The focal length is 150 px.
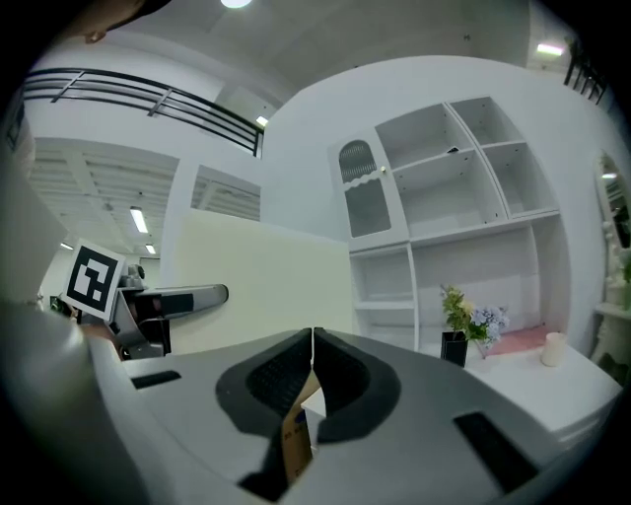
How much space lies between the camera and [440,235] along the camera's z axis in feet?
1.477

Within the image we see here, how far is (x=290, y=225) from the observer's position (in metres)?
1.298

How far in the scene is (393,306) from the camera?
21.68 inches

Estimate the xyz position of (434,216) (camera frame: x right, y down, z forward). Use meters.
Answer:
(0.621, -0.196, 0.645)

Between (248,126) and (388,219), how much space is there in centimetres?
254.0

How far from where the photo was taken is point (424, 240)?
50.4 centimetres

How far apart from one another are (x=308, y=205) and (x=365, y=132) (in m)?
0.677

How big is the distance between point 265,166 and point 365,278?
176.8cm

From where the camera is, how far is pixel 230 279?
0.177 m

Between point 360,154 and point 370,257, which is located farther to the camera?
point 370,257

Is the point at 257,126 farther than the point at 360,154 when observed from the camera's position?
Yes

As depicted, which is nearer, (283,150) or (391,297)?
(391,297)

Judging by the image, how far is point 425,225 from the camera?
0.673 m

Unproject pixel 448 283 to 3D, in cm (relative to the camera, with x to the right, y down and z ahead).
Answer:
(65.7, 14.6, 58.7)

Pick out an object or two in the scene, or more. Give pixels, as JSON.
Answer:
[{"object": "slab", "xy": [261, 286]}]

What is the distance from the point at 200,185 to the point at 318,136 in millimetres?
1420

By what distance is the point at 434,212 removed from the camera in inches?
25.37

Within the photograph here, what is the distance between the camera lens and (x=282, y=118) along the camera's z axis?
1600 mm
